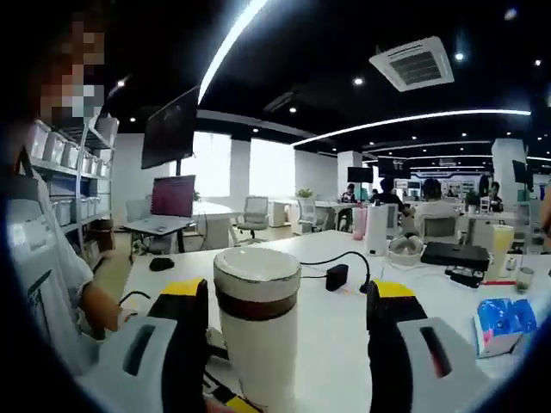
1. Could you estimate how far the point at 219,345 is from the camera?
0.187 m
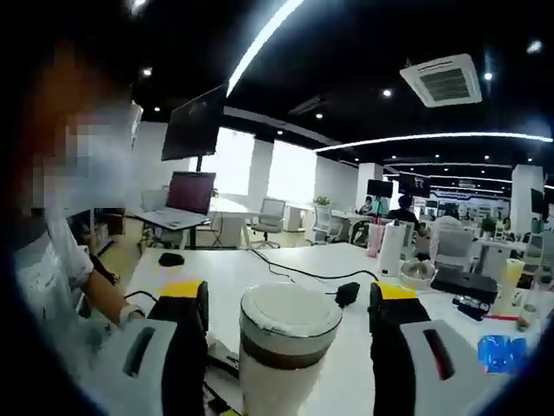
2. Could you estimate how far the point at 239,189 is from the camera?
4.634 m
